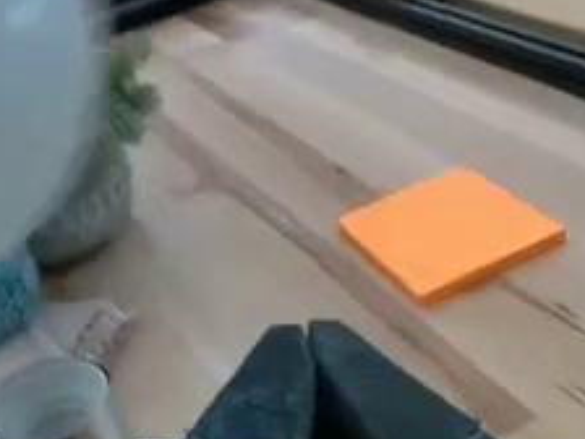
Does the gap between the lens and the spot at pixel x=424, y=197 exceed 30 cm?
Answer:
yep
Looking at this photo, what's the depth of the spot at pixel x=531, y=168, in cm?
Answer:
It's roughly 44 cm from the lens.
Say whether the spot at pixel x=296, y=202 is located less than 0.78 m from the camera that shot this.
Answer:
yep
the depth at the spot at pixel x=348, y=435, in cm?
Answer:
It's 8 cm away.
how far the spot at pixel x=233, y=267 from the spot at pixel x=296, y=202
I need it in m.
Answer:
Approximately 0.06 m.
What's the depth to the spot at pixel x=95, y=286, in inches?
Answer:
Estimated at 17 in.
